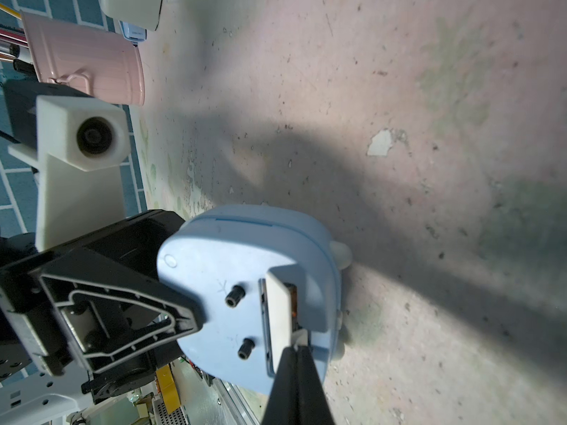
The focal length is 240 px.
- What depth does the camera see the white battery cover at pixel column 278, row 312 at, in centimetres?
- 9.8 cm.
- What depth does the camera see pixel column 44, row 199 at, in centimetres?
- 12.8 cm.
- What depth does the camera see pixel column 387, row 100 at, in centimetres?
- 9.6 cm.
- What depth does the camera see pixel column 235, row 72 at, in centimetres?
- 17.6 cm.
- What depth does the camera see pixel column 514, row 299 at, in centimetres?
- 7.5 cm.
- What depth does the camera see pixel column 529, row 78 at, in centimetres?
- 6.5 cm.
